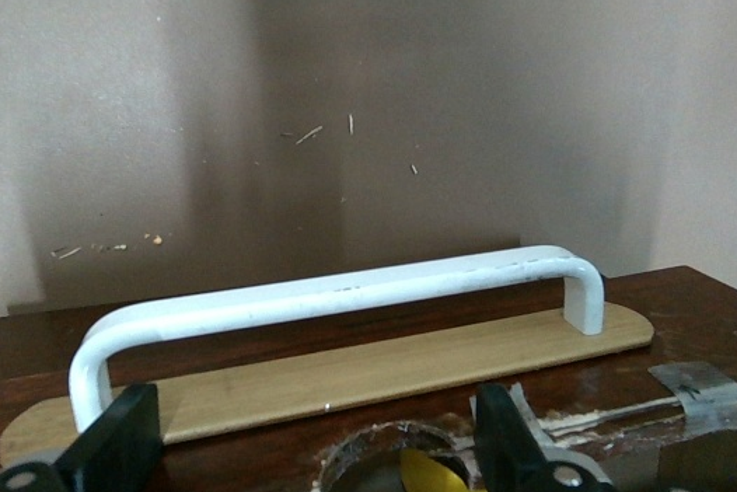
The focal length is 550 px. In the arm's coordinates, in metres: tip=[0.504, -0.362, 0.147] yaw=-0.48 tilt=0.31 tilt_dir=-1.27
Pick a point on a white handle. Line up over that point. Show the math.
White handle: pixel (332, 299)
Where the gripper would land: (315, 390)
Error right in the picture ≈ 0.006 m
Error up in the picture ≈ 0.031 m
Picture right, in the arm's axes = (cos(yaw), sin(yaw)) = (cos(-0.48), sin(-0.48)) = (0.887, -0.462)
Picture up, in the arm's axes = (-sin(yaw), cos(yaw)) = (0.462, 0.887)
Move = error right · picture right + error up · picture up = 0.006 · (0.887, -0.462) + 0.031 · (0.462, 0.887) = (0.020, 0.025) m
Target = tip + move = (0.504, -0.362) + (0.020, 0.025) = (0.524, -0.337) m
Length of the move = √(0.020² + 0.025²) = 0.032 m
Lined up before the move (within 0.02 m)? 0.032 ≥ 0.02, so no
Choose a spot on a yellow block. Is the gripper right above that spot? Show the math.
Yellow block: pixel (439, 491)
Where the gripper would land: (315, 390)
Error right in the picture ≈ 0.037 m
Error up in the picture ≈ -0.036 m
Picture right, in the arm's axes = (cos(yaw), sin(yaw)) = (cos(-0.48), sin(-0.48)) = (0.887, -0.462)
Picture up, in the arm's axes = (-sin(yaw), cos(yaw)) = (0.462, 0.887)
Move = error right · picture right + error up · picture up = 0.037 · (0.887, -0.462) + (-0.036) · (0.462, 0.887) = (0.016, -0.049) m
Target = tip + move = (0.504, -0.362) + (0.016, -0.049) = (0.520, -0.411) m
Length of the move = √(0.016² + (-0.049)²) = 0.052 m
Lined up (within 0.02 m)? 0.052 ≥ 0.02, so no
